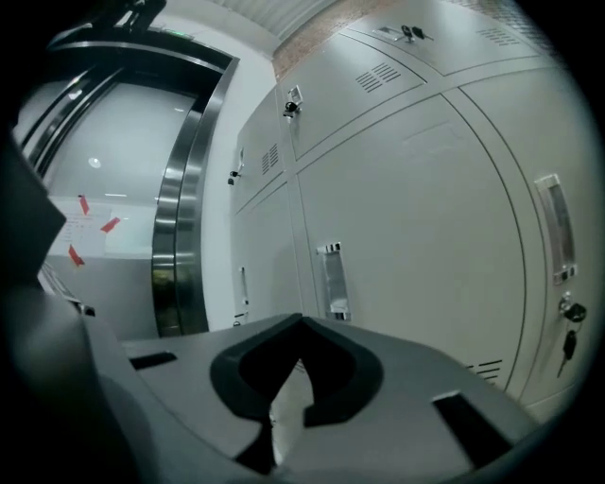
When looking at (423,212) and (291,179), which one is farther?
(291,179)

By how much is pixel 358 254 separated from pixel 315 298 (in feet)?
0.318

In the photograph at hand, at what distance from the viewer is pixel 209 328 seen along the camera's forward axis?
33.9cm

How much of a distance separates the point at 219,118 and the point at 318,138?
2.310 feet

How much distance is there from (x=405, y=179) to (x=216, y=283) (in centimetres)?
51.4

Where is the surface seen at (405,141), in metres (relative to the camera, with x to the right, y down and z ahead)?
(0.123, -0.119, 0.130)

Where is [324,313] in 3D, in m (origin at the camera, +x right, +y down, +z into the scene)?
(0.033, 0.109, 0.197)

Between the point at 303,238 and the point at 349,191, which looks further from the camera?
the point at 303,238

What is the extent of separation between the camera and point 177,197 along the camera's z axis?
361mm

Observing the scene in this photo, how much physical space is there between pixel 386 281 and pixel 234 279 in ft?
1.401

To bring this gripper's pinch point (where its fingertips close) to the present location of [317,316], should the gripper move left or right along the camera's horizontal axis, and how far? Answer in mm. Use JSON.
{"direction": "right", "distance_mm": 29}

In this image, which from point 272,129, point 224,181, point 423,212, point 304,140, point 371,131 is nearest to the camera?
point 423,212

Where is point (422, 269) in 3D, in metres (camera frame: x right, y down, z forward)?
(0.123, 0.031, 0.120)

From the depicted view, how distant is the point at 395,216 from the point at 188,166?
0.620 metres

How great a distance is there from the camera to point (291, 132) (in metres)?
0.276

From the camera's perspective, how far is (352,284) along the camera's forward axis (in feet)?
0.568

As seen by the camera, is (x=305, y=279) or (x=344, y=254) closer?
(x=344, y=254)

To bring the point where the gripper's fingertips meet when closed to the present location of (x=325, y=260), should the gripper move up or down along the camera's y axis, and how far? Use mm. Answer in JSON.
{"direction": "up", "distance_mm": 24}

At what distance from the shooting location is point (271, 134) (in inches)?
13.14

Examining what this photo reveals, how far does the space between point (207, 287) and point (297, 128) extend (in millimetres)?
491

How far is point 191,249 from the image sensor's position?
364 mm

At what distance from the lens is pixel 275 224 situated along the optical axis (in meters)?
0.290

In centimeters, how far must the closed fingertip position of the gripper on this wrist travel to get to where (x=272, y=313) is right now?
21.3

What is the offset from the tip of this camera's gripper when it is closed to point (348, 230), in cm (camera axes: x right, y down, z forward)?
(6.6, -6.6, 7.5)

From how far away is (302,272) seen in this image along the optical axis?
233 millimetres

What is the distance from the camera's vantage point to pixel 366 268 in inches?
6.37

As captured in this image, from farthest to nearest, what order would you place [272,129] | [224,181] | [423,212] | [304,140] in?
[224,181], [272,129], [304,140], [423,212]
